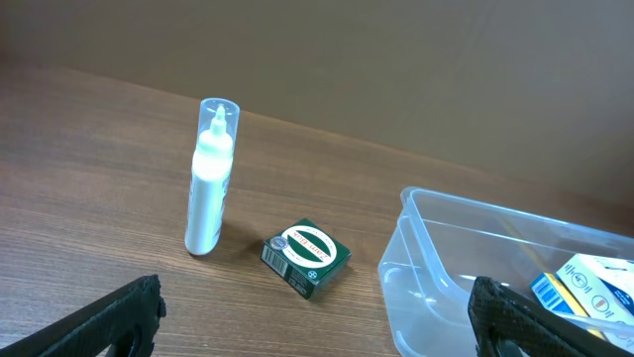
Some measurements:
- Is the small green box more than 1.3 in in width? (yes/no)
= Yes.
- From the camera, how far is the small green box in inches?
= 11.8
